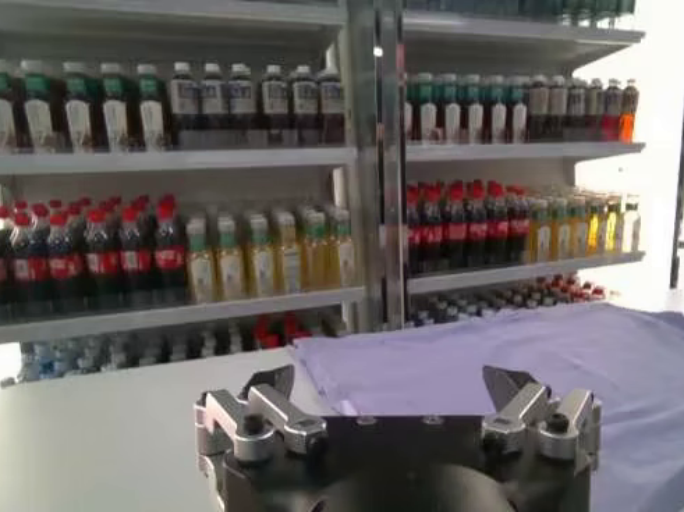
the surface at 318,252 z distance from camera (m): 1.19
lens-to-surface at 457,259 distance (m): 1.30
the surface at 468,21 camera distance (m): 1.24
the surface at 307,249 camera range (m): 1.18
deeper of the surface at 194,166 and the surface at 500,266: surface at 500,266
